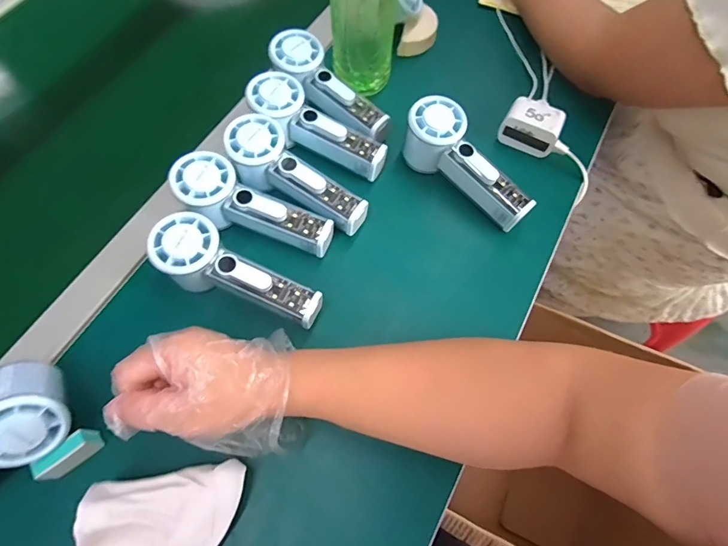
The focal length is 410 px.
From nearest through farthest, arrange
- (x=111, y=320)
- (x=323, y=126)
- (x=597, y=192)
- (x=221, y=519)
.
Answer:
(x=221, y=519) → (x=111, y=320) → (x=323, y=126) → (x=597, y=192)

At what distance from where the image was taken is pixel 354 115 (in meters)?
0.43

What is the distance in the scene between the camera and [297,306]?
0.35m

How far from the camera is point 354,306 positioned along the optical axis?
402mm

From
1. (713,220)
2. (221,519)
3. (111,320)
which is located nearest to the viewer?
(221,519)

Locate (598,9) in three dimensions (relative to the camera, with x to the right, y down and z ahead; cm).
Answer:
(26.9, -30.1, 47.0)

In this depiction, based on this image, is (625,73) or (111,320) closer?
(111,320)

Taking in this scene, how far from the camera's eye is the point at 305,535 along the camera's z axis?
320 mm

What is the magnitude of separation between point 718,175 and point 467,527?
547 mm

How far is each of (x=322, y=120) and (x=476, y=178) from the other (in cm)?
16.6

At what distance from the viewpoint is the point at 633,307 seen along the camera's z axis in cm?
71.5

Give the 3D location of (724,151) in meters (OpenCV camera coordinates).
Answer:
(0.384, -0.130, 0.438)

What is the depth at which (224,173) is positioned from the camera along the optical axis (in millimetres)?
381

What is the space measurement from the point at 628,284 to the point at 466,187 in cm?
41.1

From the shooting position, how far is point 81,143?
0.60m

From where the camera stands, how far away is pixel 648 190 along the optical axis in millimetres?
542

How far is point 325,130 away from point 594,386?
326 mm

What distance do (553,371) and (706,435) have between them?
85 mm

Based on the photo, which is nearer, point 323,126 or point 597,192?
point 323,126

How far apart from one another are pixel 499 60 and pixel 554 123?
16.2 centimetres

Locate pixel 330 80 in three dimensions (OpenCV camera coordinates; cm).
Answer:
(-3.6, -20.6, 44.0)

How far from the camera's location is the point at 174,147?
0.62 metres

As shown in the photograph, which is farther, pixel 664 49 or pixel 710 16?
pixel 664 49
